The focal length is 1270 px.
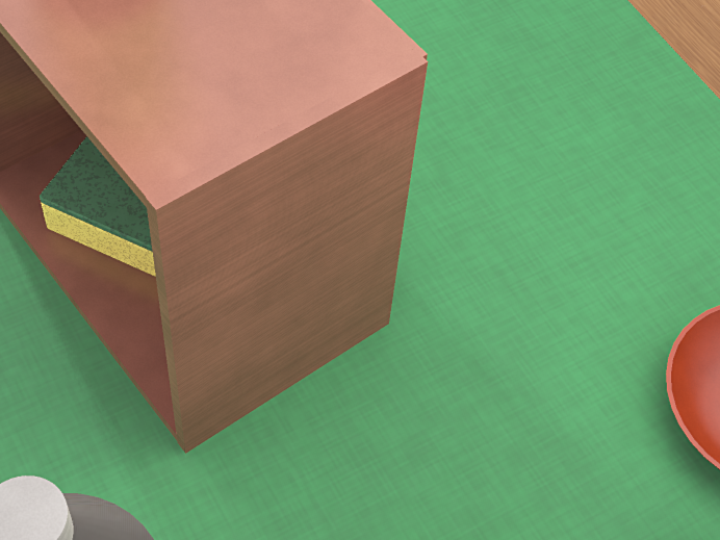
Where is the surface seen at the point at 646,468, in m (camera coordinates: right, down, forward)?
(0.181, 0.126, 0.804)

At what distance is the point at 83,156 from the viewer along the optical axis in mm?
861

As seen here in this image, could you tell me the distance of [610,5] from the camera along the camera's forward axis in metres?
1.038

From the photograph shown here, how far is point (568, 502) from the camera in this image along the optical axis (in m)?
0.788

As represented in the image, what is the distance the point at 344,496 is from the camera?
78.1 centimetres

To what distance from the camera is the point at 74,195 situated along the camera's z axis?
843 millimetres

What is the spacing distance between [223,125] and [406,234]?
0.989 ft

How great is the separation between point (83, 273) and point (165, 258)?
25.0 centimetres

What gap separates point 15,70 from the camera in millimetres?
833

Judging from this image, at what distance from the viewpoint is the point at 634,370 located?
0.844 metres

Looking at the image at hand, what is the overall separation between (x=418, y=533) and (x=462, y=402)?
3.77 inches

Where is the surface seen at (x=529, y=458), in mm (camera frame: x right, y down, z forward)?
(107, 119, 803)

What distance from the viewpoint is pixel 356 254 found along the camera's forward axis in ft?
2.454

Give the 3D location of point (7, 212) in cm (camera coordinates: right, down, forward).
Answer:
(-24.2, -3.9, 87.5)

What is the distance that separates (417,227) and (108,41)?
0.320 metres

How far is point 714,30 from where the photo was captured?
237.0 centimetres
